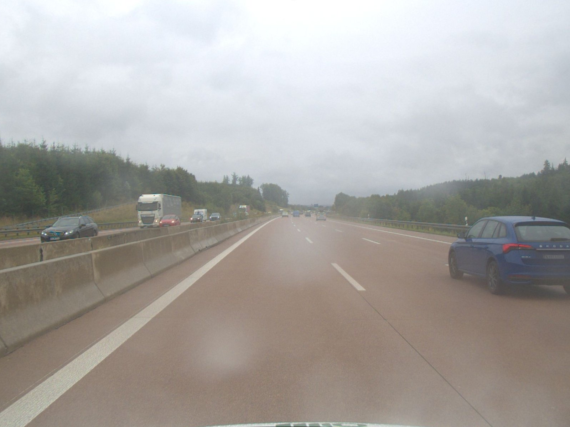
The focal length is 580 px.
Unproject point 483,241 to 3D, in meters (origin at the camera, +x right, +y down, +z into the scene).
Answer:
(4.21, 0.57, 12.14)

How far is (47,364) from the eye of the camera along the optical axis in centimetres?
565

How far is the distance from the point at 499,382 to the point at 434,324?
2555mm

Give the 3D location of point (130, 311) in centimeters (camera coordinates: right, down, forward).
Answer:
(-233, 141, 868)

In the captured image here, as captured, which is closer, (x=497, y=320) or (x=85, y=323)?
(x=85, y=323)

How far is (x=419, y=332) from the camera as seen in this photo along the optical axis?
742 cm

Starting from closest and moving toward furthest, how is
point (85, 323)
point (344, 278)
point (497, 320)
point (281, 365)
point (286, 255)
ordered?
point (281, 365)
point (85, 323)
point (497, 320)
point (344, 278)
point (286, 255)

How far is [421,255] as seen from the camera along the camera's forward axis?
2068 cm

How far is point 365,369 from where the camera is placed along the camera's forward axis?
562 cm

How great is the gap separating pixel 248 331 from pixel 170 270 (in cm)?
754

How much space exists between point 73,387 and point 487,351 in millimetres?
4286

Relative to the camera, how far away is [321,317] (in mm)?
8347

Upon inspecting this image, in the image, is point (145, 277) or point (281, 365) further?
point (145, 277)

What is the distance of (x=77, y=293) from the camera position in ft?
28.2

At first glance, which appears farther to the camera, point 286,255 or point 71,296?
point 286,255

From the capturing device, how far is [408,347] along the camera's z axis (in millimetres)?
6565

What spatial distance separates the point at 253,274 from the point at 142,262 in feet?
8.90

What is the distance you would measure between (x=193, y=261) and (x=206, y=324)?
9.88 metres

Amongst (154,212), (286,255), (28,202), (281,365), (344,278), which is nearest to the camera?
(281,365)

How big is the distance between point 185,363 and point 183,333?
1.37 m

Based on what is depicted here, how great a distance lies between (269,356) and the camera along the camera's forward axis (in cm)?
607

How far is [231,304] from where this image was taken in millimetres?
9526

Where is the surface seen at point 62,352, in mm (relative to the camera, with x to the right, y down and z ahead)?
(-2366, 1408, 6141)
